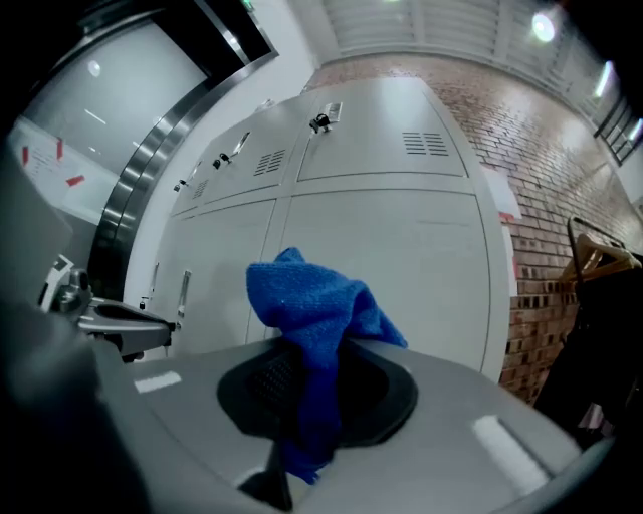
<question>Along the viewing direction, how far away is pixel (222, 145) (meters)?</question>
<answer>0.445 meters.</answer>
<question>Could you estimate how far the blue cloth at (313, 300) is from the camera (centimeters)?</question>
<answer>7.8 centimeters.</answer>
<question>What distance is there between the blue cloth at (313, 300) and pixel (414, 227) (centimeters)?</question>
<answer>14.6 centimeters.</answer>
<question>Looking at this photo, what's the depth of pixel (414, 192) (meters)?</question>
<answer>0.167 meters.</answer>
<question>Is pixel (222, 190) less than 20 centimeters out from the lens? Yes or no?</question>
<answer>No.</answer>
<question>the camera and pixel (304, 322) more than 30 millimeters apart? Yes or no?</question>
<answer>Yes.</answer>
